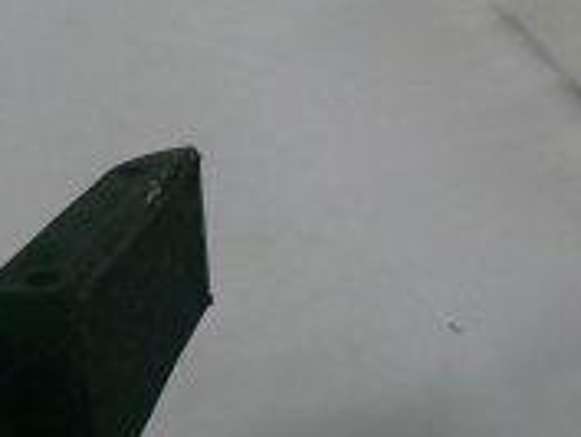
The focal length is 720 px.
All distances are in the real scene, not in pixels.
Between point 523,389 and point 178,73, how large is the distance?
6.14 inches

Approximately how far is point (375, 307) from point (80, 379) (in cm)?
12.4

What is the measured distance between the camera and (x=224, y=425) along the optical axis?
0.574 ft

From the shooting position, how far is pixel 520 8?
0.24m

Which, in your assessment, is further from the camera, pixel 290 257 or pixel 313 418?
pixel 290 257

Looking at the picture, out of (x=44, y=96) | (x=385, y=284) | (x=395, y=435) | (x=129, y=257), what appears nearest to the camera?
(x=129, y=257)

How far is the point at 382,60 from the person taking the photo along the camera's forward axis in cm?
24.9

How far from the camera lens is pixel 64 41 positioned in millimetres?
269

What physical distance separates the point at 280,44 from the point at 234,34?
0.72 inches

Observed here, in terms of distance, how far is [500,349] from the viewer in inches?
7.00

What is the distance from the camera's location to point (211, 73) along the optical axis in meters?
0.25

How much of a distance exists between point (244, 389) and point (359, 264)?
0.148 ft

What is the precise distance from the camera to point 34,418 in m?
0.07

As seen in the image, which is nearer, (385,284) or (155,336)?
(155,336)

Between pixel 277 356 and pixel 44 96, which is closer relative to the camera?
pixel 277 356

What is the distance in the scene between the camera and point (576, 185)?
207 mm

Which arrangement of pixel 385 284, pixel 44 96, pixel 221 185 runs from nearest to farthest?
pixel 385 284 → pixel 221 185 → pixel 44 96

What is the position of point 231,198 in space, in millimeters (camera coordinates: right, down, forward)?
(-17, -6, 217)

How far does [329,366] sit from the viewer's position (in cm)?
18.1

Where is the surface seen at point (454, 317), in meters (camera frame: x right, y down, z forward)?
(0.043, 0.026, 0.185)

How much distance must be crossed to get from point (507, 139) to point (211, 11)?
12.5 cm

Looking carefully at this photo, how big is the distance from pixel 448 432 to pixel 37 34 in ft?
0.67

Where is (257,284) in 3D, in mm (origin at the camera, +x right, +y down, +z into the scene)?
(-8, 17, 198)
